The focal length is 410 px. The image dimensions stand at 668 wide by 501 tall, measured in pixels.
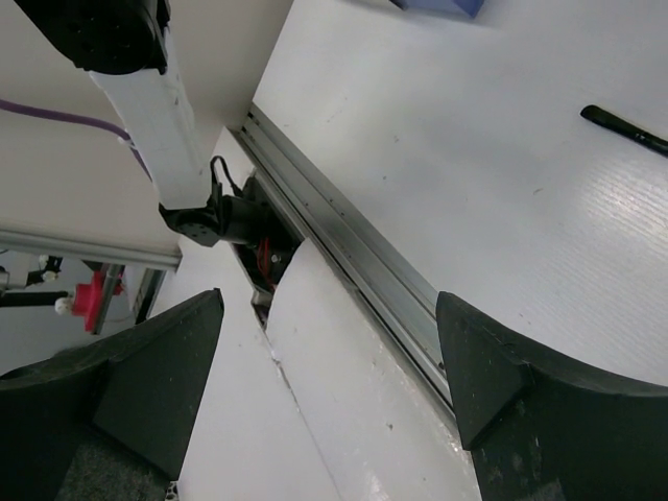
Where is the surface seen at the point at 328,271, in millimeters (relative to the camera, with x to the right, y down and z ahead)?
(-16, 27, 450)

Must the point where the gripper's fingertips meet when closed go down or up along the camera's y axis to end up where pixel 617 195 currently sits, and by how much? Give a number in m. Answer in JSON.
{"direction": "up", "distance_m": 0.051}

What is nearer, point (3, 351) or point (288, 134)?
point (288, 134)

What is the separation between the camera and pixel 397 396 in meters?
0.35

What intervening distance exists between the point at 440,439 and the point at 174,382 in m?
0.26

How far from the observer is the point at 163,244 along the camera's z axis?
838 mm

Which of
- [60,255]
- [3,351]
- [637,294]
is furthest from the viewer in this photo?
[3,351]

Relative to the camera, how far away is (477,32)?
1.161 ft

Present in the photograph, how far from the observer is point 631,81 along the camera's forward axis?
252 mm

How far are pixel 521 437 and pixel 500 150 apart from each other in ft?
0.91

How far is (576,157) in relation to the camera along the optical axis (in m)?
0.27

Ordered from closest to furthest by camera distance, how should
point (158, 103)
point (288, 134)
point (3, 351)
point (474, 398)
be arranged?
point (474, 398) < point (158, 103) < point (288, 134) < point (3, 351)

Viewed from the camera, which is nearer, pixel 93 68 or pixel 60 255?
pixel 93 68

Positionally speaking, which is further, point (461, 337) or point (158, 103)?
point (158, 103)

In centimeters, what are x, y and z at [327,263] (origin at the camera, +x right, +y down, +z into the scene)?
(-1.8, 1.8, 45.6)

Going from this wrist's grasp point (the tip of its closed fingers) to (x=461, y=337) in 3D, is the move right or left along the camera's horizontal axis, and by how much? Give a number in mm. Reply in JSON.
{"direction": "right", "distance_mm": 40}

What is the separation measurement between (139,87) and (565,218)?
1.040 ft

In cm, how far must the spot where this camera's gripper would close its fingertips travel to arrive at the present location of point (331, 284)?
29.2

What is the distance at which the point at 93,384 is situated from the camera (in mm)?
74

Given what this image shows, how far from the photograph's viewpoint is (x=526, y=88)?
30.8 cm

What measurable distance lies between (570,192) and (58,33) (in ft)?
1.10

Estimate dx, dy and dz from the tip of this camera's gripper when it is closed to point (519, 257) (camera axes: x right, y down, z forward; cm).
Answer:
(13.1, -1.2, 14.1)

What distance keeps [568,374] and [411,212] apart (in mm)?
309

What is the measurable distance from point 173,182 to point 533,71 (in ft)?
1.13

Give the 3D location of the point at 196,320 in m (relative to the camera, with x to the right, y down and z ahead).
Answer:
(-0.045, 0.022, 0.125)

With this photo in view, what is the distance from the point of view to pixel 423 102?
1.284ft

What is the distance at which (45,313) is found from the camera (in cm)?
147.1
